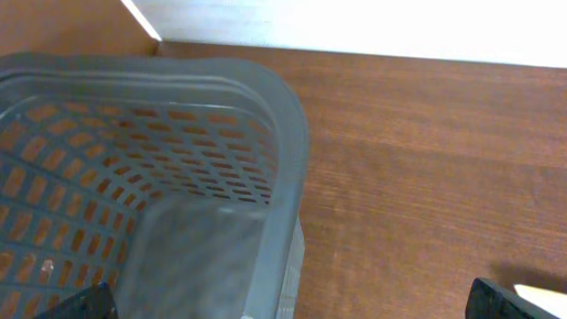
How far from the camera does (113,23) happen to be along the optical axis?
2.017 feet

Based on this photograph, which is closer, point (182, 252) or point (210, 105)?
point (210, 105)

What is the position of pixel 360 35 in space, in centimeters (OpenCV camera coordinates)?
(11.6, -18.6, 54.1)

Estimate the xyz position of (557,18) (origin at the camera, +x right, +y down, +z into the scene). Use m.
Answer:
(0.331, -0.171, 0.424)

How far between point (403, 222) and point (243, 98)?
0.29 meters

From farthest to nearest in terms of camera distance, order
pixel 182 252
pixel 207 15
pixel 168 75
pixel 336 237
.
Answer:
pixel 207 15 > pixel 182 252 > pixel 336 237 > pixel 168 75

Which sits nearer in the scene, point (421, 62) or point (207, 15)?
point (421, 62)

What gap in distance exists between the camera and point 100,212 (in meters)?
0.46

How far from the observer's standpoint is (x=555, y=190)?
422mm

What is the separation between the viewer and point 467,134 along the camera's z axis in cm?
47.7

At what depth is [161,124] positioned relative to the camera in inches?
12.75

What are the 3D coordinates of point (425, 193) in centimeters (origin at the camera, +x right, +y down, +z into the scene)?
(18.5, 4.4, 45.9)

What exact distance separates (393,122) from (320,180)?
134mm

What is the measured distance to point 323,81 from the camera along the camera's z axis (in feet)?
1.86

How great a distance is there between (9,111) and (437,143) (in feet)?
1.57

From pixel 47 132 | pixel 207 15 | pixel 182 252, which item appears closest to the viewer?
pixel 47 132

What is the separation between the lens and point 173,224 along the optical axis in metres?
0.53

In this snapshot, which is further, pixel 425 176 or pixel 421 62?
pixel 421 62

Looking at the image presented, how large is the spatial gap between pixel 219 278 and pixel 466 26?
1.549 ft

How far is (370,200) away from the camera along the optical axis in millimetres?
472

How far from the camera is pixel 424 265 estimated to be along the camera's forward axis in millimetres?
424

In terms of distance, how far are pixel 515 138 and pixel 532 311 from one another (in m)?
0.47

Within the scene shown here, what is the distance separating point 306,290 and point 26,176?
0.33m
